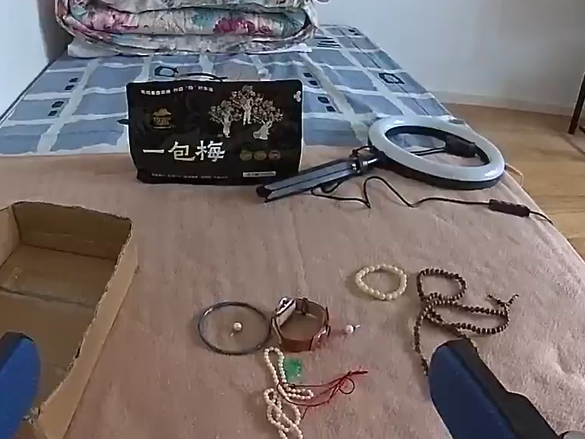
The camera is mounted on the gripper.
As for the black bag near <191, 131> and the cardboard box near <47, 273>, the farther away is the black bag.
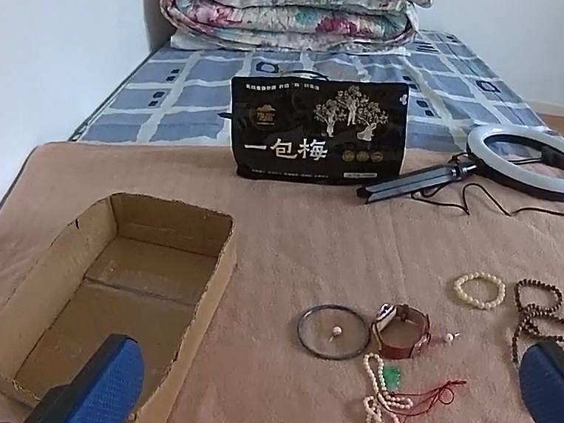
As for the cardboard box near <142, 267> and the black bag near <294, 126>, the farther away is the black bag.
